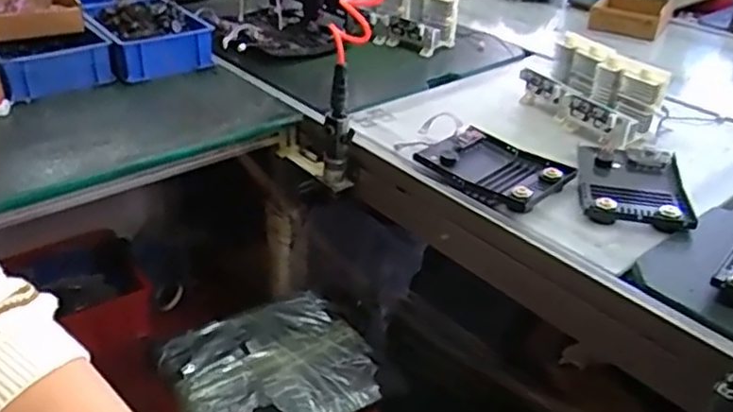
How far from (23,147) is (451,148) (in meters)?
0.726

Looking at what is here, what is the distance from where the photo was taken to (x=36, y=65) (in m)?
1.222

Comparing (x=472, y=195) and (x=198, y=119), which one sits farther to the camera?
(x=198, y=119)

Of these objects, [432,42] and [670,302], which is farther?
[432,42]

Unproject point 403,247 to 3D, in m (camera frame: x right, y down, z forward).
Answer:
(0.094, 0.103, 1.679)

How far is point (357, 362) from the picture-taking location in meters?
1.029

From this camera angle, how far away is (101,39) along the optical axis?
1.288 m

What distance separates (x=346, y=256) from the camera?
1.771m

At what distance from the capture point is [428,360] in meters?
1.642

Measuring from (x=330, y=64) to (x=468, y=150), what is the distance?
14.24 inches

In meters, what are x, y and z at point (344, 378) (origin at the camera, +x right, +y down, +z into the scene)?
(-0.033, 0.259, 1.004)

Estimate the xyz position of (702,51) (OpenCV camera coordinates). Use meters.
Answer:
(0.861, -0.396, 1.713)

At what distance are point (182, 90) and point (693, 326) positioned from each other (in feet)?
3.282

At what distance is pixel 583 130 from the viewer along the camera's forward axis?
1199 mm

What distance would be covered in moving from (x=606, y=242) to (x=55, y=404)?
768mm

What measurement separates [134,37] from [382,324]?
87.0 cm

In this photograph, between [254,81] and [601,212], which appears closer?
[601,212]

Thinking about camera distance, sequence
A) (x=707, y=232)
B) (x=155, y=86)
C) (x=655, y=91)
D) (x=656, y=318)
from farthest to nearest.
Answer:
(x=155, y=86) > (x=655, y=91) > (x=707, y=232) > (x=656, y=318)

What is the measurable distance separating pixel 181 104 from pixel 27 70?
27.5 centimetres

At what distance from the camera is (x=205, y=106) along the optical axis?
4.169 feet

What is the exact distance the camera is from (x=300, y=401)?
3.175 ft

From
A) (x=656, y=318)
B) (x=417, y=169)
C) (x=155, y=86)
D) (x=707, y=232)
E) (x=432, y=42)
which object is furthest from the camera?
(x=432, y=42)

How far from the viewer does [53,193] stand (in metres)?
1.100
